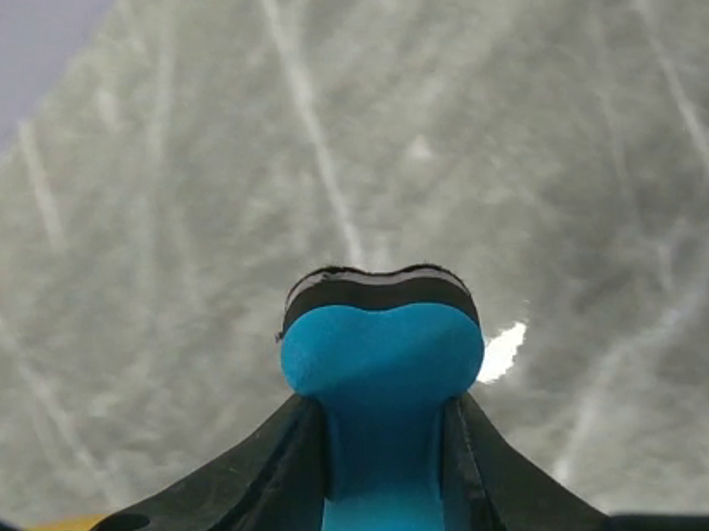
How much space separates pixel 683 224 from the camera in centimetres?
18.7

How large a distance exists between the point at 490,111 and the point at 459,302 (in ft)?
0.357

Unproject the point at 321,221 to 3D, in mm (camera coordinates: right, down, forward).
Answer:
(-11, -15, 248)

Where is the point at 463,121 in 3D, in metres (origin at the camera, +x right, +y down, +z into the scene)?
(0.035, -0.046, 0.218)

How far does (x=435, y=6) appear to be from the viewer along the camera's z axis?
0.220 metres

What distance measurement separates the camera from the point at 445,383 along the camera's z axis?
0.124 metres

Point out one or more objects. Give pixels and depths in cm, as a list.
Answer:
- blue eraser [376, 361]: 12.2 cm

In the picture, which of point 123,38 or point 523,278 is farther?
point 123,38

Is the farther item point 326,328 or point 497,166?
point 497,166

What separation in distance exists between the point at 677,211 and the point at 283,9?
15.1 centimetres

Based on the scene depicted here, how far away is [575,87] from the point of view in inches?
7.86

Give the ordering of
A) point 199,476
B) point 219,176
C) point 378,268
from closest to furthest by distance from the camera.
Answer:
point 199,476
point 378,268
point 219,176

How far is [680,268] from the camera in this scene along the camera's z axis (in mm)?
188

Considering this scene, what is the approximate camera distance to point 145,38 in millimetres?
283

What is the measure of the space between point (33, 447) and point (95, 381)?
64mm

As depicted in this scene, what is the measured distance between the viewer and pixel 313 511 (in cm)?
11.6

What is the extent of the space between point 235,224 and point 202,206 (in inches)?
0.69

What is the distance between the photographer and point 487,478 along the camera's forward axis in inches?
3.52
